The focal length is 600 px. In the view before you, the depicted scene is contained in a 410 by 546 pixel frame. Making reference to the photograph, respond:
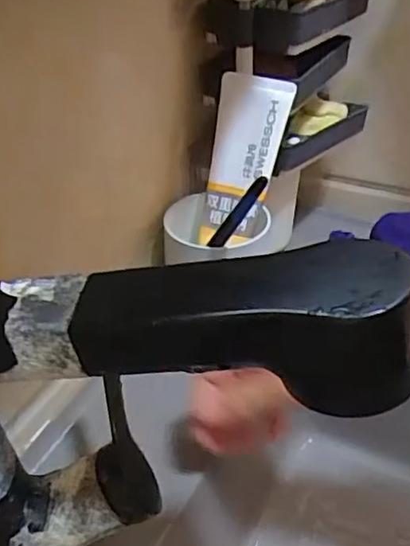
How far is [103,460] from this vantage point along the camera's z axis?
28.6 cm

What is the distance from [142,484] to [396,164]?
43.0 centimetres

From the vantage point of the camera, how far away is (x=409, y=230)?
53.4 cm

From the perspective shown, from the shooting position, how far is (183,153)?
1.660 ft

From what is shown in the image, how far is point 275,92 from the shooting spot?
0.45m

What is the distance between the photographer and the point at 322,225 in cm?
62.3

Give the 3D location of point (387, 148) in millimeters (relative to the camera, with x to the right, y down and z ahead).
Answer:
(173, -117, 597)

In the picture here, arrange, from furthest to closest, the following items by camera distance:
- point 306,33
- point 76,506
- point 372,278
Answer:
point 306,33, point 76,506, point 372,278

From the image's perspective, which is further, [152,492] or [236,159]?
[236,159]

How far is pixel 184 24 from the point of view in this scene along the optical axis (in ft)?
1.51

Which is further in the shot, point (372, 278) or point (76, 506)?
point (76, 506)

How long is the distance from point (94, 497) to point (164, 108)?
0.30 metres

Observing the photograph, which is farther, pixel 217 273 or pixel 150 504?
pixel 150 504

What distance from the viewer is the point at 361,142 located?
1.975 feet

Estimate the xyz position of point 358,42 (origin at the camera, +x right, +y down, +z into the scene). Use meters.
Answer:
(0.132, -0.198, 0.551)

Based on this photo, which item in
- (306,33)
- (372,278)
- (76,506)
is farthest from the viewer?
(306,33)

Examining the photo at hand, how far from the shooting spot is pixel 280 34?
17.15 inches

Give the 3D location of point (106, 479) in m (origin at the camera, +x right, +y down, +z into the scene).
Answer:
(-0.048, 0.100, 0.282)

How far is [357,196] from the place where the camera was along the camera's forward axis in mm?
632

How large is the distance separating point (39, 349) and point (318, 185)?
492mm

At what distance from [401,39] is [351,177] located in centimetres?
13.3

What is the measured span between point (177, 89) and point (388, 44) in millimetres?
198

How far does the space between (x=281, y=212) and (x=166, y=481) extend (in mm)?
283
